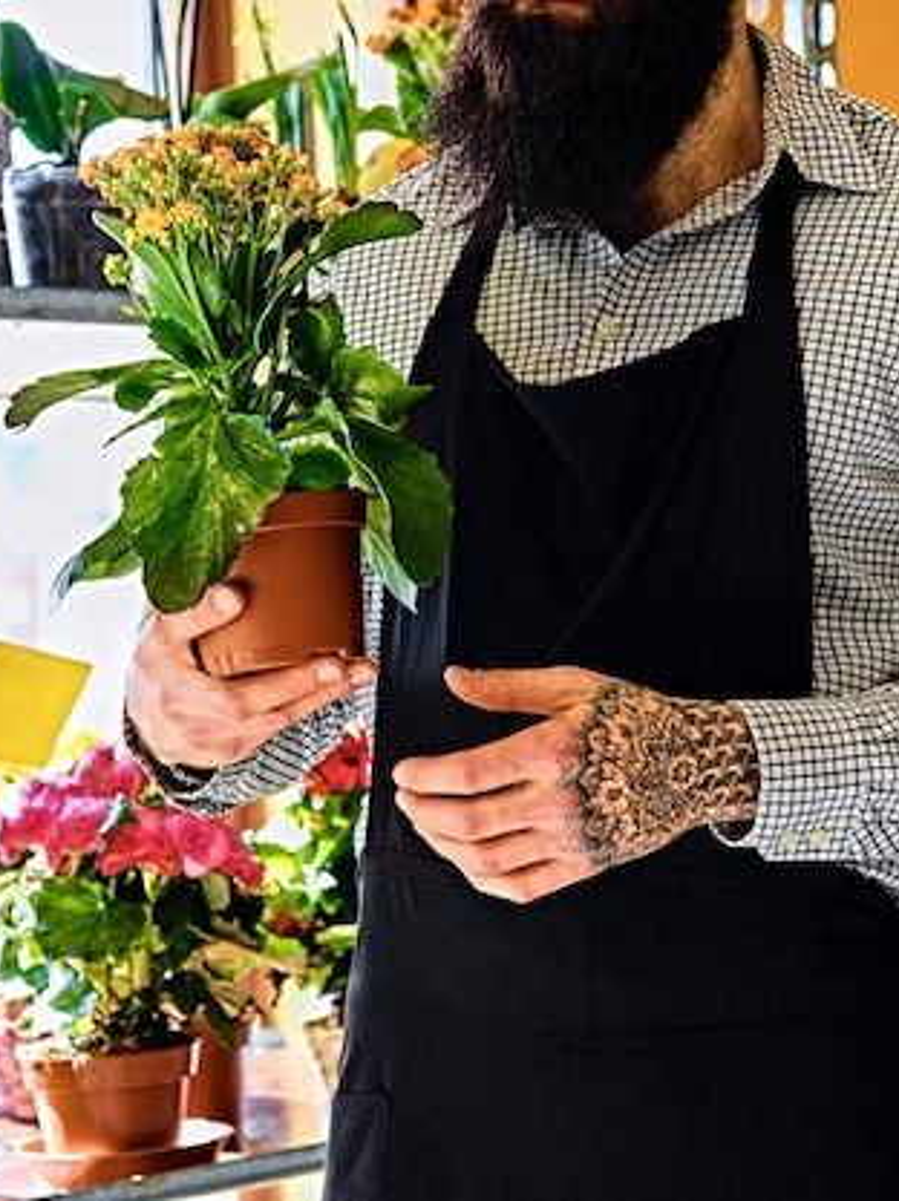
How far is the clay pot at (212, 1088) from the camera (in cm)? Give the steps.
Edges: (242, 1046), (234, 1141)
True size ≈ 8.9 cm
Size in pixels = √((242 − 234)² + (1141 − 1046)²) = 95 px
Focal length ≈ 2440 px
Depth = focal length × true size / size in pixels = 2440 × 8.9 / 95 = 228.6 cm
